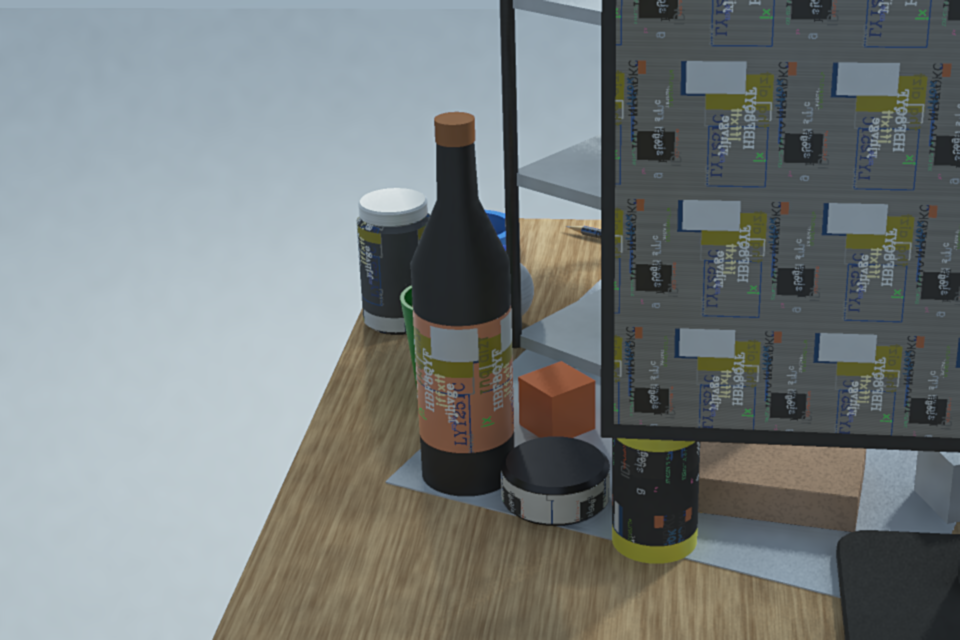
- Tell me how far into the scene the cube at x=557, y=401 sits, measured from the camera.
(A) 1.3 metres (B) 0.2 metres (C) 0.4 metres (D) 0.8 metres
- A
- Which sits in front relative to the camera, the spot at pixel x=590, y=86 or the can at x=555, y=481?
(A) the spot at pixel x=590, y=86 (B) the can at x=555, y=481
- B
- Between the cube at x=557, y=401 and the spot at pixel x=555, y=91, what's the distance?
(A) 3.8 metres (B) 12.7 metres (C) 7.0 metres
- A
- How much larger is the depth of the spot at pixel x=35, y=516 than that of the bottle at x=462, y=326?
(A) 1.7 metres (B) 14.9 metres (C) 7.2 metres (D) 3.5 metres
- A
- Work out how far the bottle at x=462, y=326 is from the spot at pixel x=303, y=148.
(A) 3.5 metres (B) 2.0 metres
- A
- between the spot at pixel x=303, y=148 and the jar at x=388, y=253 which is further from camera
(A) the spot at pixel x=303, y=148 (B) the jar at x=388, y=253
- A
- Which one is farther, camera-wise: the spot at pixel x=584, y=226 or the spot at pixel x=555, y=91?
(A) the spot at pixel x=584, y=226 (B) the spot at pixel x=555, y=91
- B
